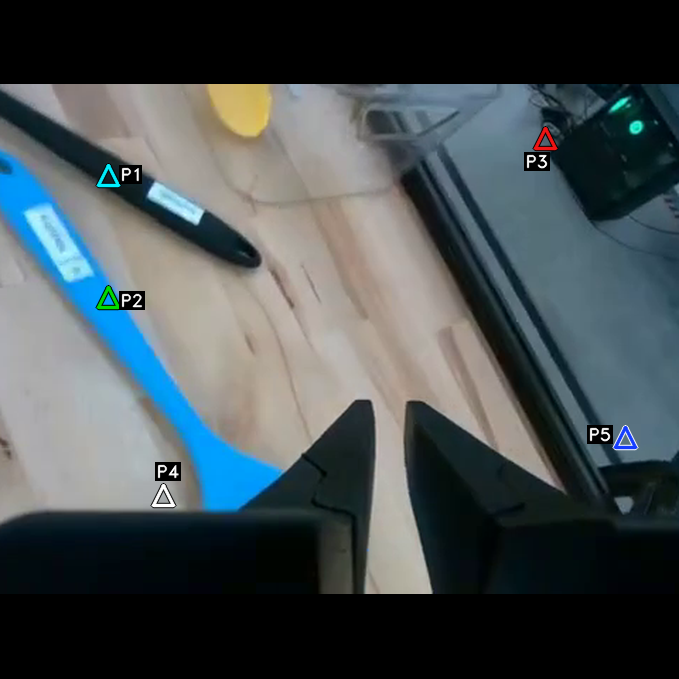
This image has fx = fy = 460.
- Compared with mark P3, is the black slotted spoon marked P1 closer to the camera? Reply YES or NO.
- YES
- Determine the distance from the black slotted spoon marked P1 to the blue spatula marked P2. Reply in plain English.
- 0.071 m
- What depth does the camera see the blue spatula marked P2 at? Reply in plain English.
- 0.217 m or so.
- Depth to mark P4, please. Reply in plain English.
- 0.209 m or so.
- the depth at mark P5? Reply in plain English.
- 1.880 m or so.
